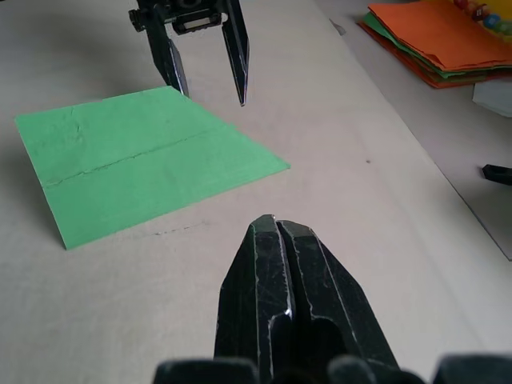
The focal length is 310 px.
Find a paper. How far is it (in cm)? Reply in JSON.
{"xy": [120, 162], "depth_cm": 18.7}
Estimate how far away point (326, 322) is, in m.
0.058
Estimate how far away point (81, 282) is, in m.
0.153
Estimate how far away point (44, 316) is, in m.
0.141
